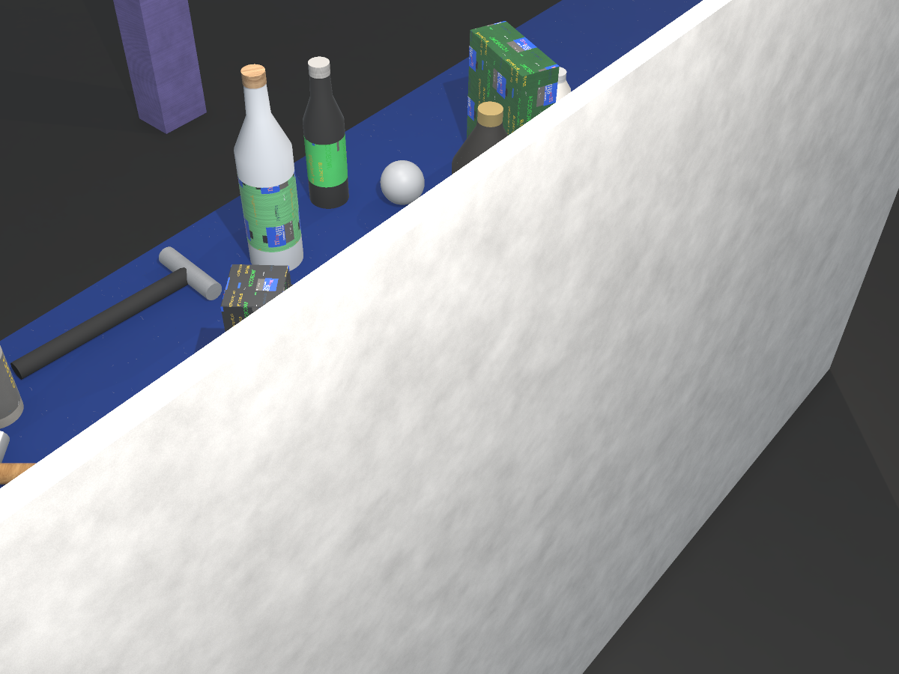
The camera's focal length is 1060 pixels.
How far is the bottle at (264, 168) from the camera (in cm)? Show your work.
Actual span ≈ 7.3 cm
Opposite edges: (237, 172), (293, 164)
Span in the image = √((293 − 237)² + (172 − 164)²) = 57 px
Distance = focal length × actual span ÷ span in the image = 1060 × 7.3 ÷ 57 = 135.8 cm
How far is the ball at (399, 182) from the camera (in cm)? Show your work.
Actual span ≈ 6.5 cm
Opposite edges: (380, 182), (424, 182)
Span in the image = 424 − 380 = 44 px
Distance = focal length × actual span ÷ span in the image = 1060 × 6.5 ÷ 44 = 156.6 cm
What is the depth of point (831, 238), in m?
1.813
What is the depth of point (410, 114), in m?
1.795
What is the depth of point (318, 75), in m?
1.463
